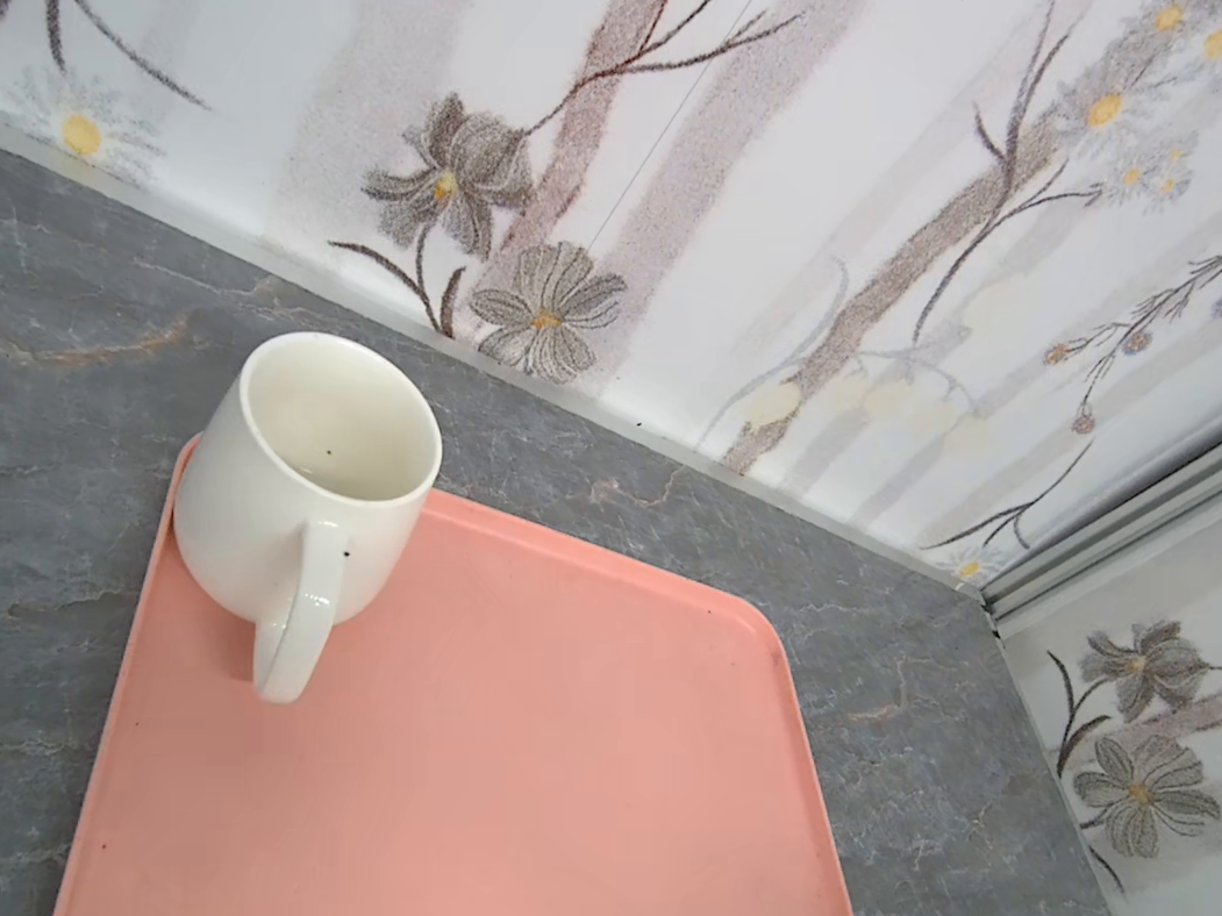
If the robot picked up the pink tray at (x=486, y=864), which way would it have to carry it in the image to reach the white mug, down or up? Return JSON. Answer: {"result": "up"}
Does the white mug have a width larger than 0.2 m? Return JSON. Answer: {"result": false}
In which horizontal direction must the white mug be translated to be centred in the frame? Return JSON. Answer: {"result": "right"}
